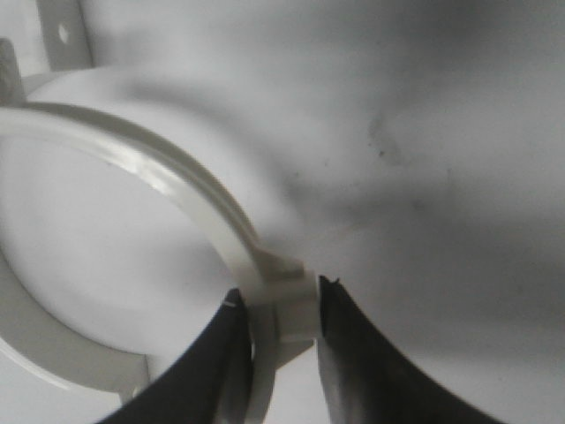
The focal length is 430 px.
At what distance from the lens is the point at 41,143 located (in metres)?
0.159

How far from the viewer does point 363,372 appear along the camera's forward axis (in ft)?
0.242

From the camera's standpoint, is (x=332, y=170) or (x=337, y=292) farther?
(x=332, y=170)

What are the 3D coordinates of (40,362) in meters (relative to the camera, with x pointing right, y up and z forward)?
(-0.087, -0.058, 0.159)

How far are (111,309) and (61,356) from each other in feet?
0.077

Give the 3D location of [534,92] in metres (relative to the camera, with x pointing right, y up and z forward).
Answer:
(0.073, 0.031, 0.125)

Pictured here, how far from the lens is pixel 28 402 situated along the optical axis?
200mm

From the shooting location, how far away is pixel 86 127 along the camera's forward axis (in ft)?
0.326

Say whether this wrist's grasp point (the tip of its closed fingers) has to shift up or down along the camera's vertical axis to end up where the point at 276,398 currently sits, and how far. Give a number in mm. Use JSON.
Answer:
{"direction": "down", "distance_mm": 47}

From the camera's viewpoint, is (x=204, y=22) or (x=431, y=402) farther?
(x=204, y=22)

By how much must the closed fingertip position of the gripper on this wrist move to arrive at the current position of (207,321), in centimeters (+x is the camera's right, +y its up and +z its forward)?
(-3.1, -1.4, 5.2)

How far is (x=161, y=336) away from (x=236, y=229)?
0.304 ft

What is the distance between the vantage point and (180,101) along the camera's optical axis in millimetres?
144

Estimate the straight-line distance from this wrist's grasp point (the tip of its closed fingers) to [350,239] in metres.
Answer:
0.043

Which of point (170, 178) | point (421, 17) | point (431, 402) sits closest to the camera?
point (431, 402)

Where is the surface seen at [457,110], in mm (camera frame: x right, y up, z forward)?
(53, 27, 130)

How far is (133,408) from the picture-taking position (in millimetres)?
65

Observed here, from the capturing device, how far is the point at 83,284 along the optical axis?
0.173 meters

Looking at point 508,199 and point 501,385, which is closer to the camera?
point 508,199

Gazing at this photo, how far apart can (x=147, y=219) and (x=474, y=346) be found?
0.409ft

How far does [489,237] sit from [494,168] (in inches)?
0.89

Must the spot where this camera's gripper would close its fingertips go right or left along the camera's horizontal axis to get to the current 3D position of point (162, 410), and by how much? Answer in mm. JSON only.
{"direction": "left", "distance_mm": 20}

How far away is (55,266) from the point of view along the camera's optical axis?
0.172 m

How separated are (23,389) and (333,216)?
0.164 m

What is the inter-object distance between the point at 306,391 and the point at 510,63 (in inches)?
5.30

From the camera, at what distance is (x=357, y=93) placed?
13.4 cm

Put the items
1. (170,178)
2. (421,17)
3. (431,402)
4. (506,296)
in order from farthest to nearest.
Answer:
(506,296)
(421,17)
(170,178)
(431,402)
